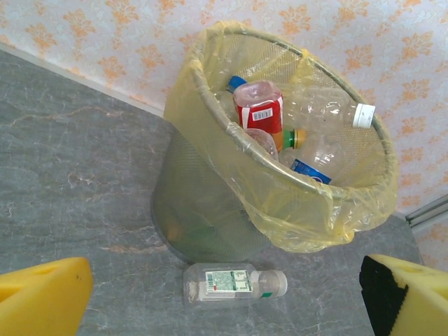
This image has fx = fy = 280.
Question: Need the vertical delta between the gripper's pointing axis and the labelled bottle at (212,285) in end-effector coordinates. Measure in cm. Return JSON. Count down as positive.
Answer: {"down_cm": 23}

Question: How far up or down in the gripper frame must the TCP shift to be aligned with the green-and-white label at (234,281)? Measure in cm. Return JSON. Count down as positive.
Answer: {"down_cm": 24}

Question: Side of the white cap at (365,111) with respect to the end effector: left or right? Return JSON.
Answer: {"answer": "right"}

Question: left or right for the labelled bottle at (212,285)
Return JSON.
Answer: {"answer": "left"}

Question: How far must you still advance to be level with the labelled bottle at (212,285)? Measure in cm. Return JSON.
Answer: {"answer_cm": 20}

